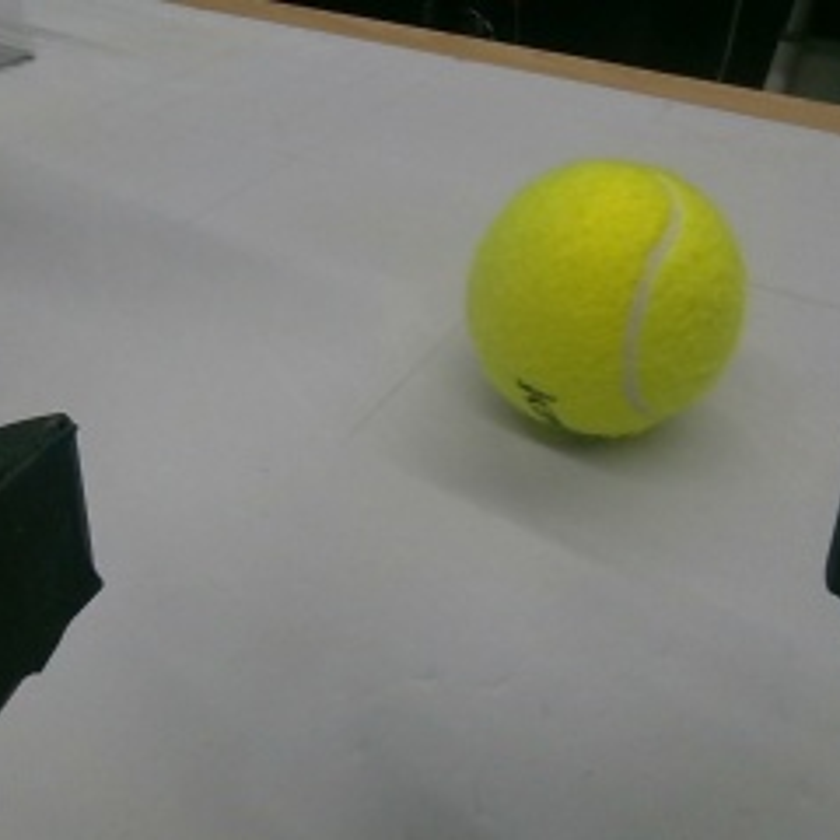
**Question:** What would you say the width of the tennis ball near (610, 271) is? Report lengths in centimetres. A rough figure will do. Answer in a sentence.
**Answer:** Width-wise, the tennis ball near (610, 271) comes in at 6 centimetres.

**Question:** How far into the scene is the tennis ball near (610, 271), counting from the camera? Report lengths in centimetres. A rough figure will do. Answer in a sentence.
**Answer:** The camera depth at the tennis ball near (610, 271) is 16 centimetres.

